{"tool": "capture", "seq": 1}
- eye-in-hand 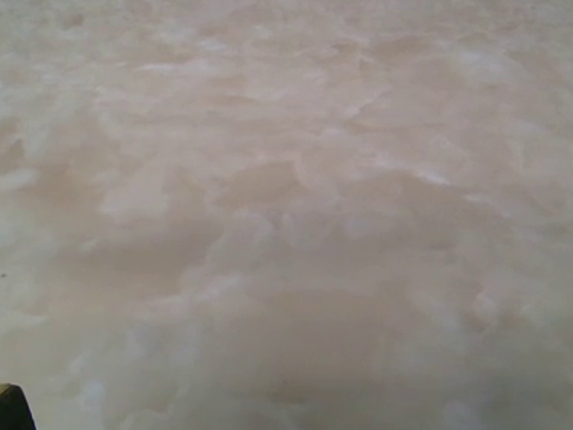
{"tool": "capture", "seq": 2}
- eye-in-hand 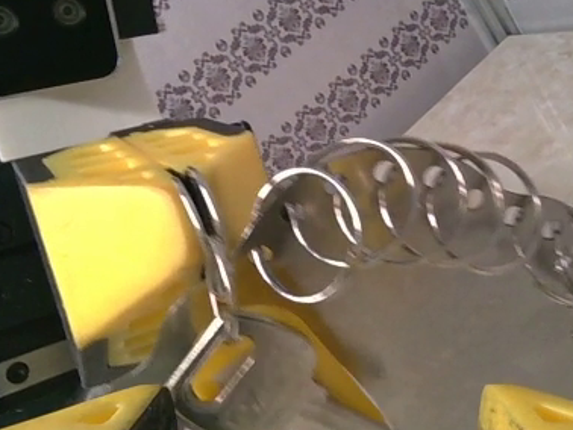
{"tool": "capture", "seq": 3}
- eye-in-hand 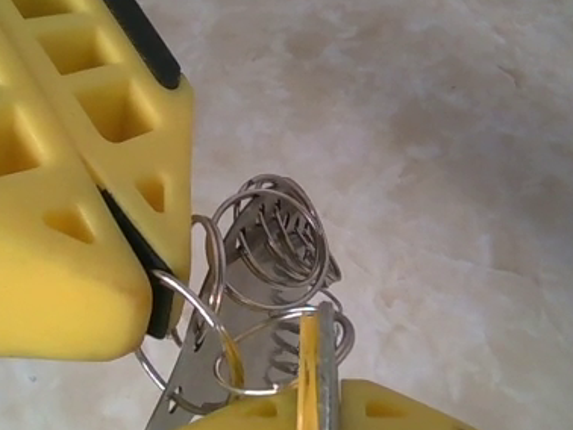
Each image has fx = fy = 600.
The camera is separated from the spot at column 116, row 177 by 84 mm.
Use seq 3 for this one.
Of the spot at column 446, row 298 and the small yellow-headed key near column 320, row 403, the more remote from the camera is the spot at column 446, row 298.
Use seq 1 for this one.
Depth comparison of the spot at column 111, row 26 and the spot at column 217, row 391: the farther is the spot at column 111, row 26.
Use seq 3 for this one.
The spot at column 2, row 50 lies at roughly 85 mm from the camera.
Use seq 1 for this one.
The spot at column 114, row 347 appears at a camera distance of 201 mm.
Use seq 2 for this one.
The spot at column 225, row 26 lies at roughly 726 mm from the camera.
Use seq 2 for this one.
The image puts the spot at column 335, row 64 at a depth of 784 mm.
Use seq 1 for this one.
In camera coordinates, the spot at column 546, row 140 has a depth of 262 mm.
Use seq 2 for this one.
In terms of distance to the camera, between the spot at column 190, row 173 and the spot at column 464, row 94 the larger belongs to the spot at column 464, row 94.
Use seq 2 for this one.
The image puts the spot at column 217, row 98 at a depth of 742 mm.
